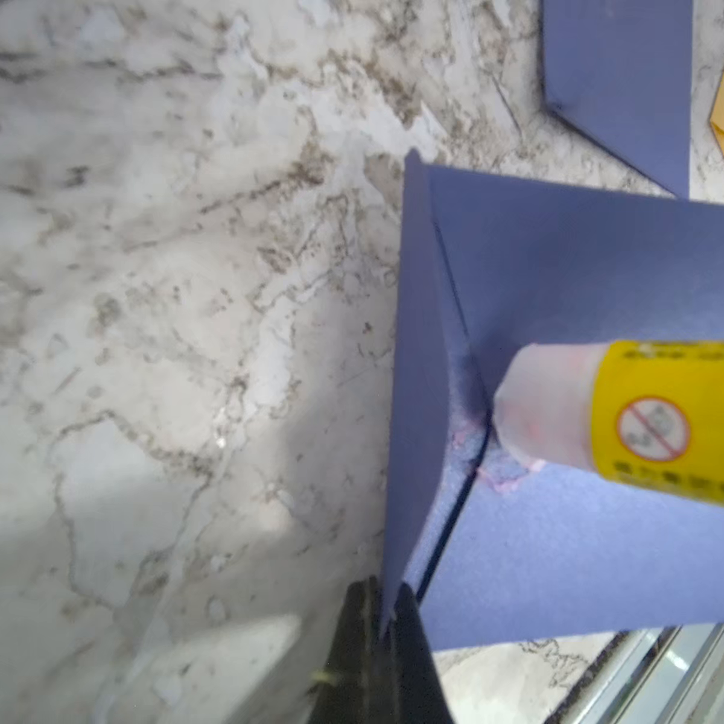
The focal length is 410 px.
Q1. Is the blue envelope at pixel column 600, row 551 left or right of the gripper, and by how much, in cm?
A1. Close to 6.5cm to the right.

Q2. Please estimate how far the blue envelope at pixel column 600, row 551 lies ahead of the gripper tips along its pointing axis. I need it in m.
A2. I'd say 0.019m.

